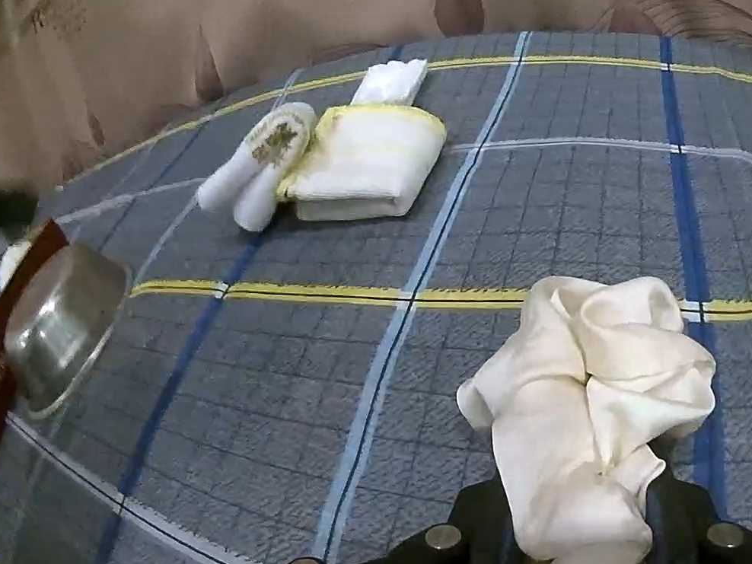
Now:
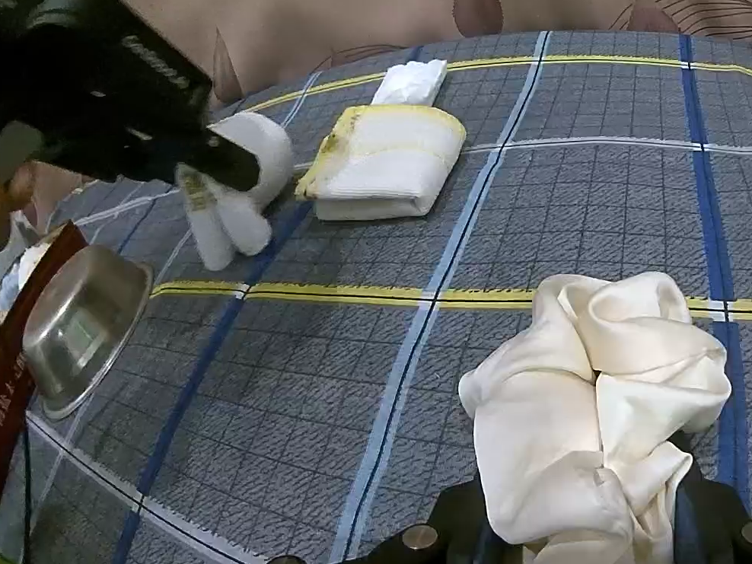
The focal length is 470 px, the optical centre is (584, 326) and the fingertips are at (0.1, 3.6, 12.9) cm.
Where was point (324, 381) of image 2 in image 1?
[303, 381]
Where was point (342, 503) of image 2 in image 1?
[322, 503]
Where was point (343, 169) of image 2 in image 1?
[324, 169]
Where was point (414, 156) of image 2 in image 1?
[395, 156]
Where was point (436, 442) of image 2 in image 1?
[414, 442]
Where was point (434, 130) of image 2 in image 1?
[415, 130]
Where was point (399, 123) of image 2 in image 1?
[380, 123]
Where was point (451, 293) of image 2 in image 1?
[429, 293]
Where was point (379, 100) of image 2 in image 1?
[359, 99]
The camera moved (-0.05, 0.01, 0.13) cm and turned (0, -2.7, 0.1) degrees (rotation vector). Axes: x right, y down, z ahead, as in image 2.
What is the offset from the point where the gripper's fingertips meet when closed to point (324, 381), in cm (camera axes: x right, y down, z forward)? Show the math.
In image 1: (303, 381)
Lens distortion: too large to triangulate
Depth ≈ 14.6 cm
Right of the camera ≈ -9.1 cm
Down from the camera ≈ 1.9 cm
From the fingertips = (right, down, depth) − fingertips = (-9.1, 1.9, 14.6) − (0.1, 3.6, 12.9) = (-9.2, -1.7, 1.7) cm
Is that point where the fingertips would close? no
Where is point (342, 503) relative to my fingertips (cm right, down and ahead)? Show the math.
In image 1: (322, 503)
Lens distortion: too large to triangulate
Depth ≈ 11.8 cm
Right of the camera ≈ -7.1 cm
Down from the camera ≈ 5.2 cm
From the fingertips = (right, down, depth) − fingertips = (-7.1, 5.2, 11.8) − (0.1, 3.6, 12.9) = (-7.2, 1.6, -1.1) cm
Is that point where the fingertips would close? no
